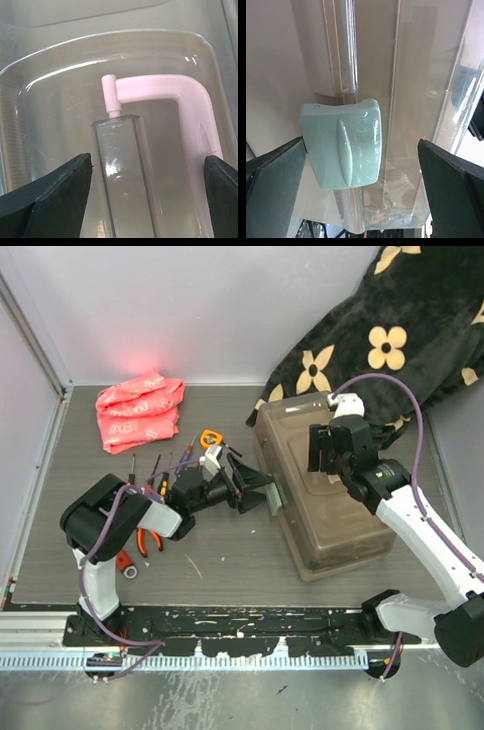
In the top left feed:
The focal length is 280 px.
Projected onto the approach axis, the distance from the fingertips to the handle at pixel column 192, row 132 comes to 0.9 centimetres.
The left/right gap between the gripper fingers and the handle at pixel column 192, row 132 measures 2.4 centimetres right.
